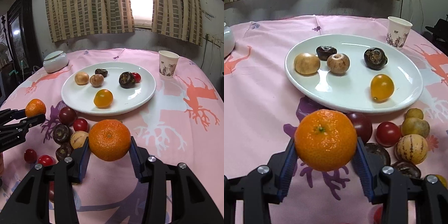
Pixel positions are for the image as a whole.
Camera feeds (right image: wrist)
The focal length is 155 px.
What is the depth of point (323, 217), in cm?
12.2
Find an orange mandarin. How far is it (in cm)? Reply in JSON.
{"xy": [326, 140], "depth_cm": 9.3}
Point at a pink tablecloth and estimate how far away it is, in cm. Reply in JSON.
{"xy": [224, 117], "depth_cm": 19.6}
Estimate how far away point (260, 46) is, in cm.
35.2
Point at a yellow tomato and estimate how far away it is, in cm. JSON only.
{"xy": [382, 87], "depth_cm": 21.2}
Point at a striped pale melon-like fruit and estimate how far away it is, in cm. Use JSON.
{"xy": [412, 149], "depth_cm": 14.4}
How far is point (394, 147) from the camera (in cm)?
17.9
